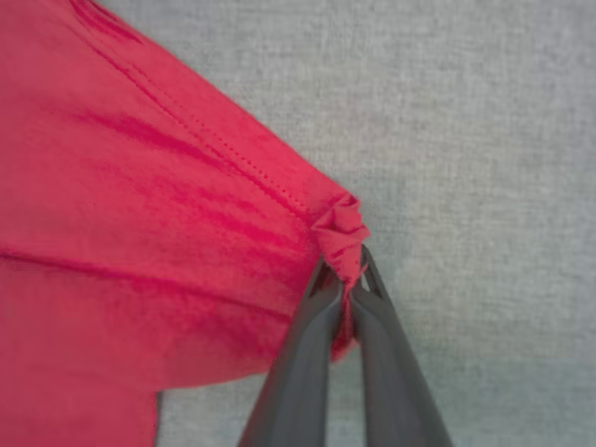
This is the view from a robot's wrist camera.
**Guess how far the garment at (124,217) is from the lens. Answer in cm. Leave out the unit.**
11.4

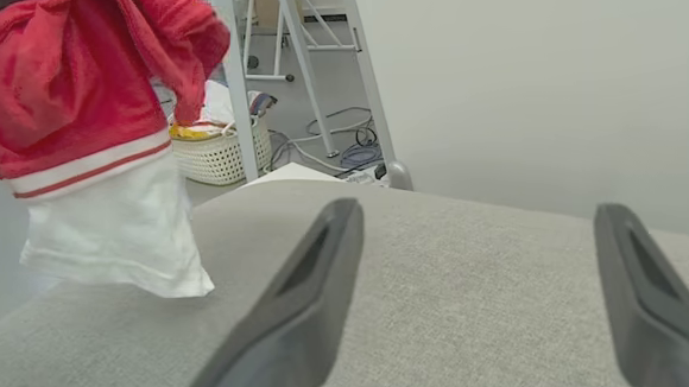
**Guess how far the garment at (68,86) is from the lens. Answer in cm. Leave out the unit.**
37.2

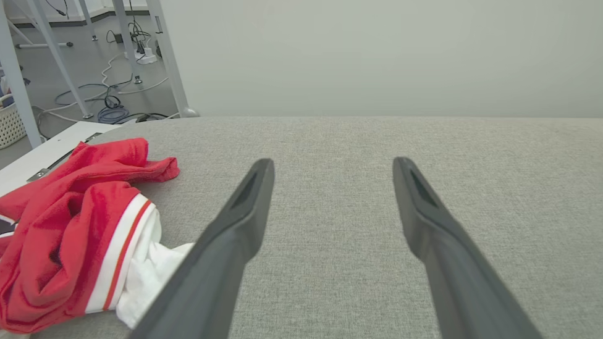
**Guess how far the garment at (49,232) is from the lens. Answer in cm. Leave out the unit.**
20.5

